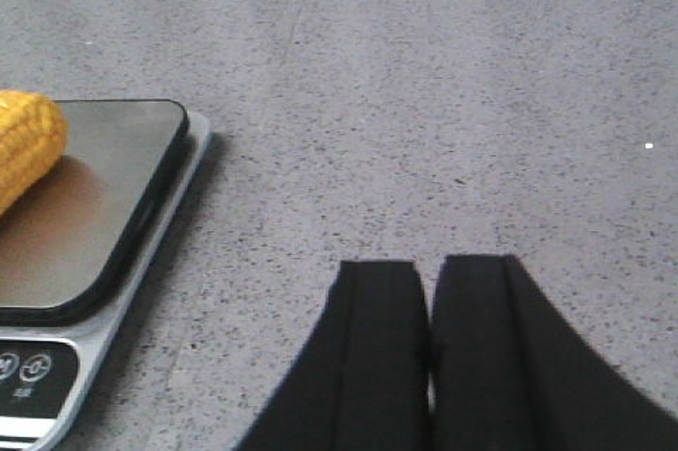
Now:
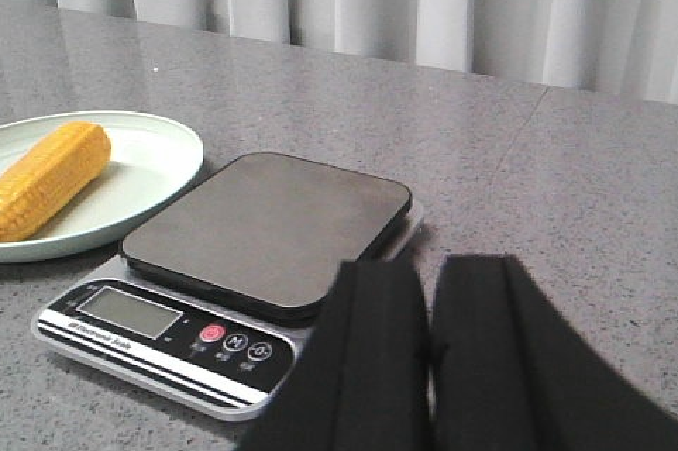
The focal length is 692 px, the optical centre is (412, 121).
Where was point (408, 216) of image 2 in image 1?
[189, 136]
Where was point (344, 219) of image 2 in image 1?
[109, 166]
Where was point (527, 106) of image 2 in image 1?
out of view
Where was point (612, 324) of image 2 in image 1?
[437, 190]
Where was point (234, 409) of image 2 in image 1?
out of view
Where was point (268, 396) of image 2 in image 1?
[56, 423]
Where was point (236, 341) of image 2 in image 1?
[3, 365]
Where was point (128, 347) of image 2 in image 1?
out of view
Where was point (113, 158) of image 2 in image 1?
out of view
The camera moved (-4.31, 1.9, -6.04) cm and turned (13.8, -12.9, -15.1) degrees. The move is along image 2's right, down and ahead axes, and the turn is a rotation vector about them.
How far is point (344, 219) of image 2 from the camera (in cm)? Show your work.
In image 1: (109, 166)
Lens distortion: small
Without the rotation = (109, 166) rotated by (-13.8, 12.9, 15.1) degrees = (251, 269)
Disparity in x = 251 - 344 = -93 px
Pixels from centre = 251 - 412 = -161 px
Depth = (focal length · move right - pixels from centre · move ahead) / disparity = (692 · (-4.31) - (-161) · (-6.04)) / (-93) = (-2982.52 - 972.44) / (-93) = -3954.96 / (-93) = 42.5 cm
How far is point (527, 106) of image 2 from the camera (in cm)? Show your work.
In image 1: out of view, so can't triangulate
Depth ≈ 69.5 cm
